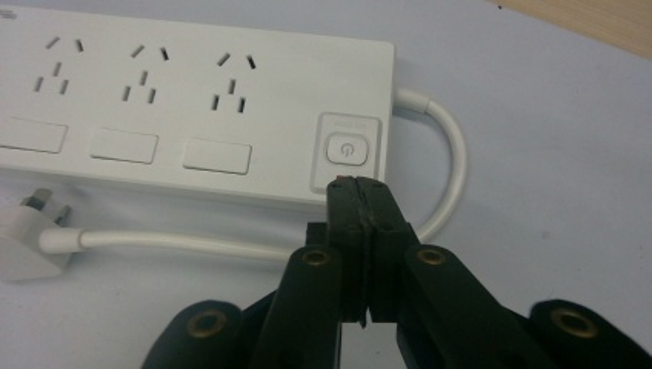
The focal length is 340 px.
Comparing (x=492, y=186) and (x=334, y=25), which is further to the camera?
(x=334, y=25)

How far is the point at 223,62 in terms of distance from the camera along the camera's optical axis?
0.164 meters

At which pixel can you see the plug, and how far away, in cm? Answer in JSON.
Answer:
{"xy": [26, 234], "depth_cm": 13.7}

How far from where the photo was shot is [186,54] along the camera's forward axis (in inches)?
6.50

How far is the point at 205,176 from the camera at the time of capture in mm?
150

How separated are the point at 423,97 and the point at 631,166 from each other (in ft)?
0.369

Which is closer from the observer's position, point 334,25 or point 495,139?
point 495,139

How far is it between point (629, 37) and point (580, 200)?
0.102 m

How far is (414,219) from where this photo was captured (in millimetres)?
166

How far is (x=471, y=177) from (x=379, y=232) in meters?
0.116

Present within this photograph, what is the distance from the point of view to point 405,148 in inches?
6.92

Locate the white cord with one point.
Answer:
(457, 165)

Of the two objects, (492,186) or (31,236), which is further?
(492,186)

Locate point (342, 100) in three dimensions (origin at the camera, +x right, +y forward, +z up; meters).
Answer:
(0.008, 0.157, 0.039)

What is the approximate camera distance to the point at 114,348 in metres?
0.155

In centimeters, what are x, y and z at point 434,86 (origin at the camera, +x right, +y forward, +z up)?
(6.0, 18.3, 5.3)

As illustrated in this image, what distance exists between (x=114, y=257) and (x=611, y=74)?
0.279m

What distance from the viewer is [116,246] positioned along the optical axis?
0.165 meters

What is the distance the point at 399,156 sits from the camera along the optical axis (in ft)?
0.573
